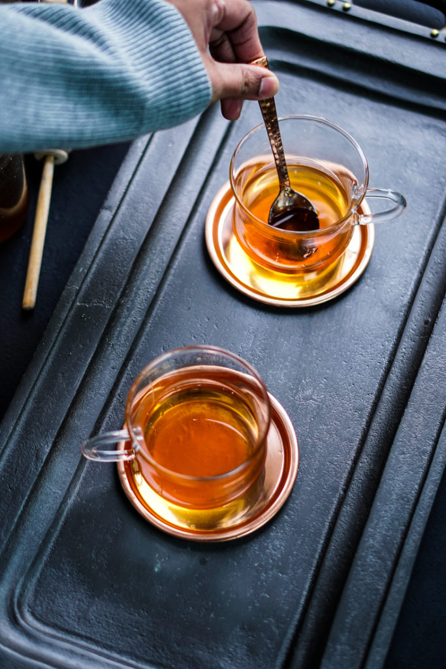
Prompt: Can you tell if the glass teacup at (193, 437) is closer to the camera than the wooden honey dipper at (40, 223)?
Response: yes

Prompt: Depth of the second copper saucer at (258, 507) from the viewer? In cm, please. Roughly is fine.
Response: approximately 57 cm

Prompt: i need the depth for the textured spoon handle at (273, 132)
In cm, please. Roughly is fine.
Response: approximately 63 cm

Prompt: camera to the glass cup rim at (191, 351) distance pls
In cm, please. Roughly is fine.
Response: approximately 57 cm

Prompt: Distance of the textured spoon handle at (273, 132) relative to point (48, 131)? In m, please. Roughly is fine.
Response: approximately 0.16 m

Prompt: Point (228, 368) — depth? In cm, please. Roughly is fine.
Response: approximately 58 cm

